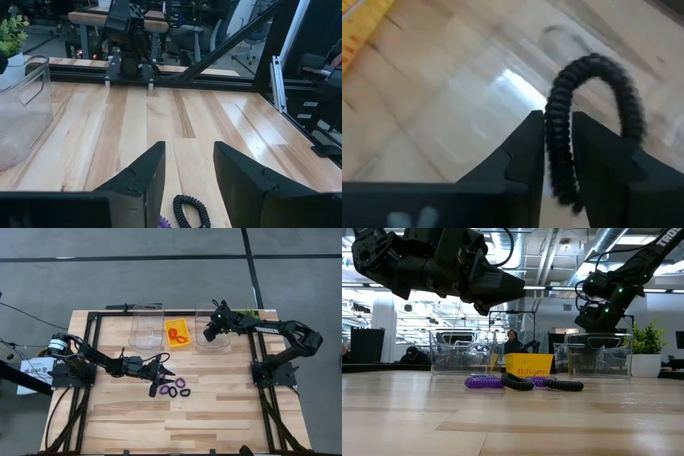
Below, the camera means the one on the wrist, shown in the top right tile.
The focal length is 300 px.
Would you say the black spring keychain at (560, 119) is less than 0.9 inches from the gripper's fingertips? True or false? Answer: True
